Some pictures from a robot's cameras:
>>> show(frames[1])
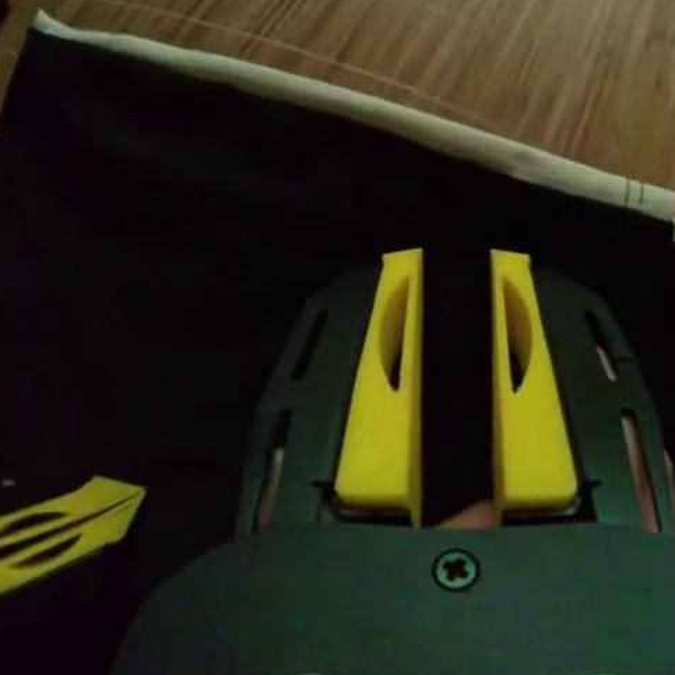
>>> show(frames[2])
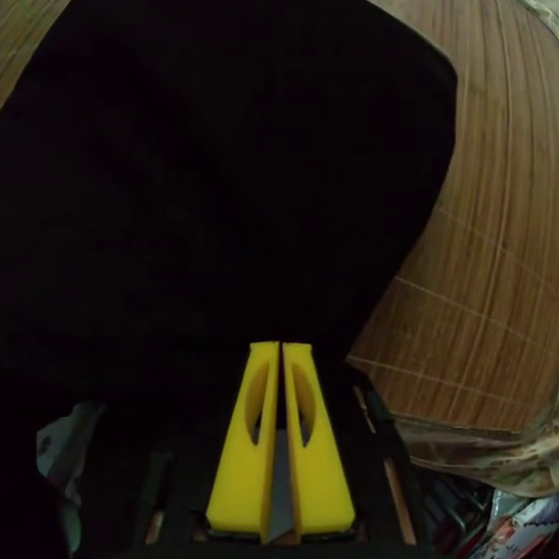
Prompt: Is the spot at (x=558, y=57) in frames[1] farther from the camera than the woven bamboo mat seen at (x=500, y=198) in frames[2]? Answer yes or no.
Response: No

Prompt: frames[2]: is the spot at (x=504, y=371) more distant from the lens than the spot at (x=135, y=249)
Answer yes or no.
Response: Yes

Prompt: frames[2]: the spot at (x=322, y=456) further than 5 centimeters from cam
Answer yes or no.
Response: Yes

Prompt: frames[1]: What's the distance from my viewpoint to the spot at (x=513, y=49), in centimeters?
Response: Approx. 16.2 centimeters

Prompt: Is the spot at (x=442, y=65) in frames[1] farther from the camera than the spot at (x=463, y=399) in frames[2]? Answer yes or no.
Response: No

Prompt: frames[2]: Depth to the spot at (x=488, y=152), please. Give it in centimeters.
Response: Approx. 22.0 centimeters

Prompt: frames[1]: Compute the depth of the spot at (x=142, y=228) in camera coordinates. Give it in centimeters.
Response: Approx. 18.0 centimeters

